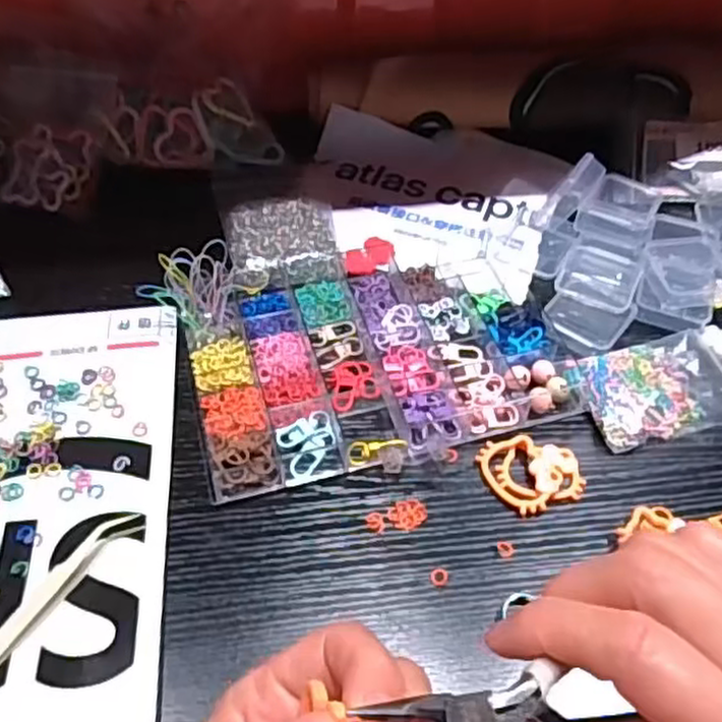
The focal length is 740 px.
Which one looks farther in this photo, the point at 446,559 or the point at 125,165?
the point at 125,165

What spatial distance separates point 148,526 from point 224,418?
6.8 centimetres

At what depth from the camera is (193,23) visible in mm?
538

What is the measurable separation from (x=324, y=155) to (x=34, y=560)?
0.349m

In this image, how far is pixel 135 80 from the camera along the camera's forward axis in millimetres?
544

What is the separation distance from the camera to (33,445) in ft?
1.283

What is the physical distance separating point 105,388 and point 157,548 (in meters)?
0.105

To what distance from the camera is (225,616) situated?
341 millimetres

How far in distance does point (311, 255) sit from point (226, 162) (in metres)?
0.124

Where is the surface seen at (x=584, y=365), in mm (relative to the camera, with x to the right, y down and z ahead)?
(127, 3, 423)

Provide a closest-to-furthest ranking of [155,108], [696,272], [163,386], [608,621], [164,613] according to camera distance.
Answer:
1. [608,621]
2. [164,613]
3. [163,386]
4. [696,272]
5. [155,108]

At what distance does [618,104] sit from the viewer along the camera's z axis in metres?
0.545

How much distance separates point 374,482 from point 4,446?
19.6 cm

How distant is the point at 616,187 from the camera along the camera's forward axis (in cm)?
53.6

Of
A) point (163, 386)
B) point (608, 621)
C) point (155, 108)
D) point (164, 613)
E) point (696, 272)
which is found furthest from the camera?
point (155, 108)

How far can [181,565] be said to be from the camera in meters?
0.353

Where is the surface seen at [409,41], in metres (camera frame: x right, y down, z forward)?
(0.037, -0.243, 0.563)

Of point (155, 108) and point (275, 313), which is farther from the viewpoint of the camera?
point (155, 108)

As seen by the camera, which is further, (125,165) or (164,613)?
(125,165)

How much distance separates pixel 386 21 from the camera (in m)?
0.561

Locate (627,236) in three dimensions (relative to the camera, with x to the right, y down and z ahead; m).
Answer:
(0.176, -0.082, 0.490)

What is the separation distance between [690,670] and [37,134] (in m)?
0.502

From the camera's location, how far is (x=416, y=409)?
407 mm
